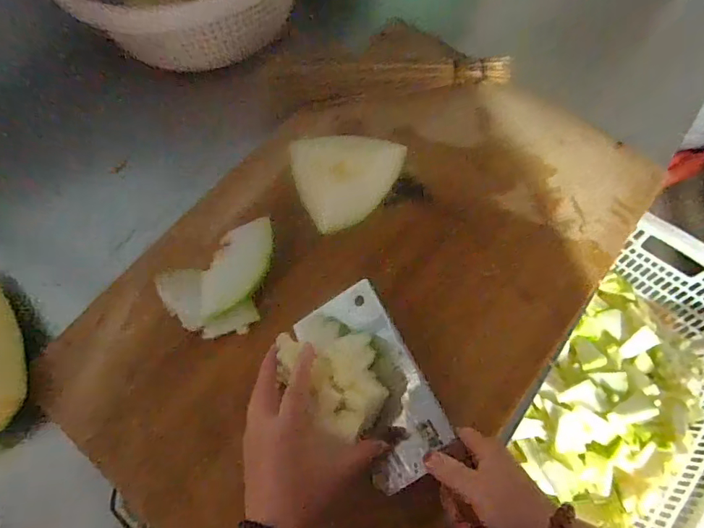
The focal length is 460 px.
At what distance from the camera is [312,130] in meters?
0.60

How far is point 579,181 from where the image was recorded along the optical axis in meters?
0.55

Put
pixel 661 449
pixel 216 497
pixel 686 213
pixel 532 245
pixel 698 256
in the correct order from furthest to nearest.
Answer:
pixel 686 213 > pixel 698 256 > pixel 661 449 > pixel 532 245 > pixel 216 497

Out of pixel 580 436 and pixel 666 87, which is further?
pixel 666 87

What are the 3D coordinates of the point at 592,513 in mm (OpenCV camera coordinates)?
(348, 360, 654)

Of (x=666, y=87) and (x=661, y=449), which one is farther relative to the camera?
(x=666, y=87)

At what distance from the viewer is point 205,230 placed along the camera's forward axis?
0.54 m

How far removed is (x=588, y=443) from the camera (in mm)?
666

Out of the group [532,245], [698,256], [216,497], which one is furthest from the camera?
[698,256]

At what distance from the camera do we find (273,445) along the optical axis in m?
0.39

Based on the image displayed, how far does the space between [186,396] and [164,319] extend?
8.8cm

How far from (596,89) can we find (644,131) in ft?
0.38

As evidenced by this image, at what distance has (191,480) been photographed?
1.509 feet

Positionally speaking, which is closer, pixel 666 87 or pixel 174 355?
pixel 174 355

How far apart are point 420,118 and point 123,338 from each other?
0.44 metres

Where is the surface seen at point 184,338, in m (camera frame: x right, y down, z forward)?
(-0.181, 0.081, 0.495)

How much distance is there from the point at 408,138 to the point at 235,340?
326 mm

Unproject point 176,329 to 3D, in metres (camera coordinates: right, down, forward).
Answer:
(-0.190, 0.071, 0.499)

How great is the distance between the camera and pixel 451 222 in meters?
0.54

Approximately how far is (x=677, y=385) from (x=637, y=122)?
457 millimetres

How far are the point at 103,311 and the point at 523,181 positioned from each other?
0.51 m

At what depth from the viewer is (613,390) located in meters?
0.70

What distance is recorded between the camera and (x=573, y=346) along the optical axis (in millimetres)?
757
